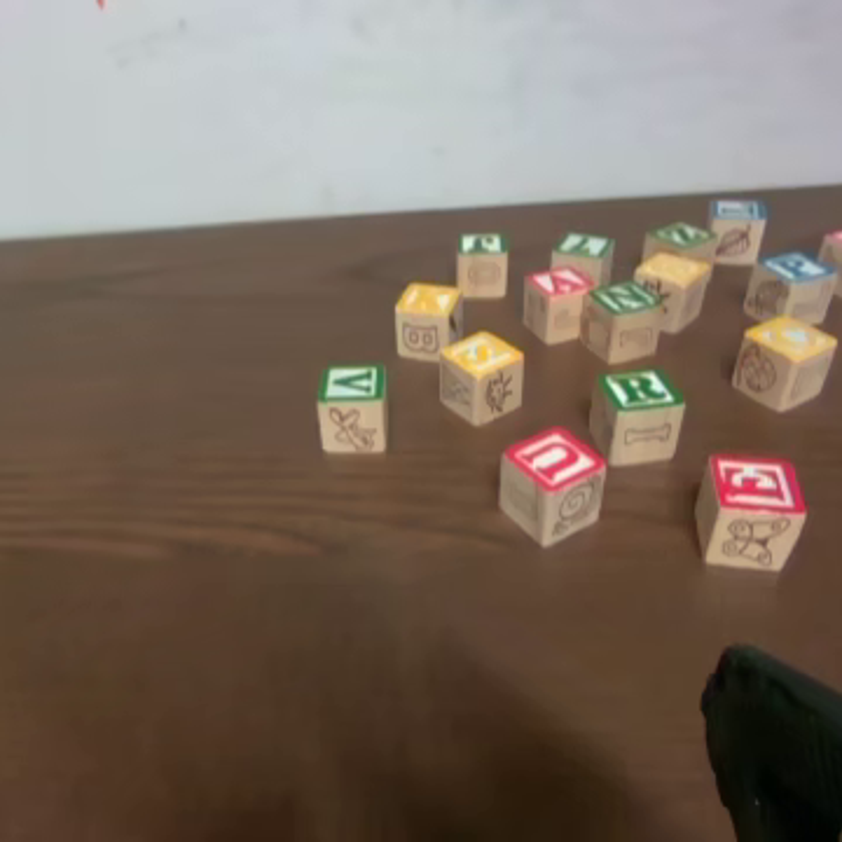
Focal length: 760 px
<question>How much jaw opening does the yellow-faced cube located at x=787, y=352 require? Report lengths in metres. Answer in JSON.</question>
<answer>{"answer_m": 0.039}</answer>
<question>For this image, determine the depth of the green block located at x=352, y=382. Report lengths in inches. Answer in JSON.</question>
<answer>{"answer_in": 14.0}</answer>
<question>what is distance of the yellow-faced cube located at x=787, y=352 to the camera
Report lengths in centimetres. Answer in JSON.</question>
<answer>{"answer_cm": 34.3}</answer>
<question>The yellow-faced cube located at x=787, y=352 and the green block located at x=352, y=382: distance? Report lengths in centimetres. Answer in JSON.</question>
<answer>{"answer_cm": 19.8}</answer>
